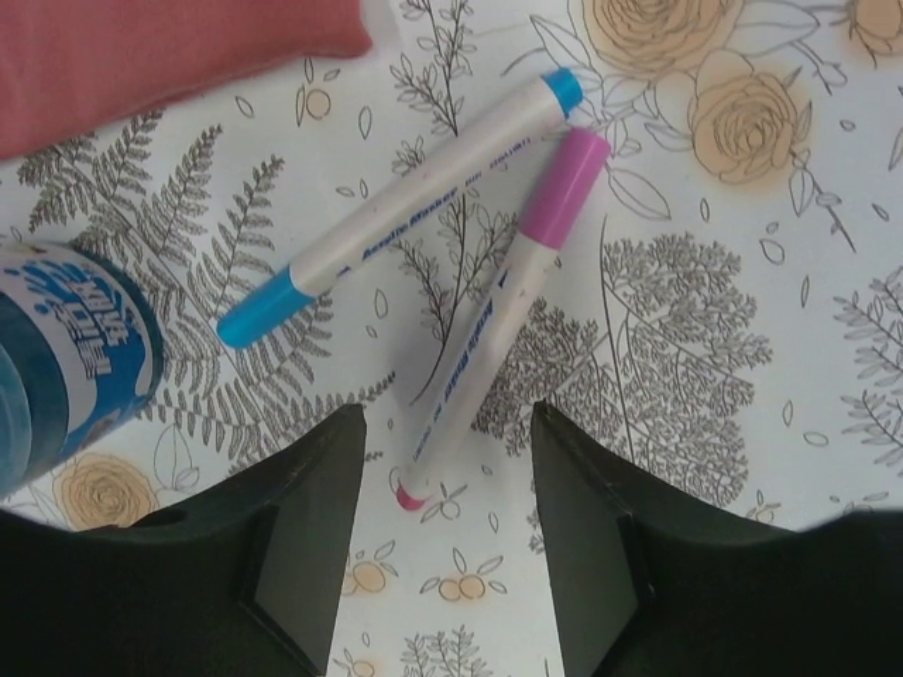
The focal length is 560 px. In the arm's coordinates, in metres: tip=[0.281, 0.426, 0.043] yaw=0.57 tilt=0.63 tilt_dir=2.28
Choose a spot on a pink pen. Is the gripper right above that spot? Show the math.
Pink pen: at (501, 318)
Where the gripper would land: (455, 390)
Offset right in the image ≈ 0.014 m
Offset up in the image ≈ 0.023 m
Image right, in the arm's axes = (cos(yaw), sin(yaw)) = (cos(0.57), sin(0.57)) = (0.842, 0.540)
Image up, in the arm's axes = (-sin(yaw), cos(yaw)) = (-0.540, 0.842)
Move = offset right * image right + offset up * image up = 0.014 * (0.842, 0.540) + 0.023 * (-0.540, 0.842) = (-0.001, 0.027) m
Goal = tip + move = (0.281, 0.426) + (-0.001, 0.027) = (0.280, 0.453) m
Length of the move = sqrt((-0.001)^2 + 0.027^2) = 0.027 m
Lined up (within 0.02 m)? 0.027 >= 0.02, so no
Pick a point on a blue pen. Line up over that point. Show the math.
Blue pen: at (402, 205)
Where the gripper would land: (455, 390)
Offset right in the image ≈ -0.015 m
Offset up in the image ≈ 0.055 m
Image right, in the arm's axes = (cos(yaw), sin(yaw)) = (cos(0.57), sin(0.57)) = (0.842, 0.540)
Image up, in the arm's axes = (-sin(yaw), cos(yaw)) = (-0.540, 0.842)
Move = offset right * image right + offset up * image up = -0.015 * (0.842, 0.540) + 0.055 * (-0.540, 0.842) = (-0.042, 0.038) m
Goal = tip + move = (0.281, 0.426) + (-0.042, 0.038) = (0.239, 0.464) m
Length of the move = sqrt((-0.042)^2 + 0.038^2) = 0.057 m
Lined up already (within 0.02 m)? 0.057 >= 0.02, so no
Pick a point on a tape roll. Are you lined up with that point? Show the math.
Tape roll: at (64, 353)
Where the gripper would land: (455, 390)
Offset right in the image ≈ -0.096 m
Offset up in the image ≈ 0.019 m
Image right, in the arm's axes = (cos(yaw), sin(yaw)) = (cos(0.57), sin(0.57)) = (0.842, 0.540)
Image up, in the arm's axes = (-sin(yaw), cos(yaw)) = (-0.540, 0.842)
Move = offset right * image right + offset up * image up = -0.096 * (0.842, 0.540) + 0.019 * (-0.540, 0.842) = (-0.091, -0.036) m
Goal = tip + move = (0.281, 0.426) + (-0.091, -0.036) = (0.190, 0.390) m
Length of the move = sqrt((-0.091)^2 + (-0.036)^2) = 0.098 m
Lined up (within 0.02 m)? 0.098 >= 0.02, so no
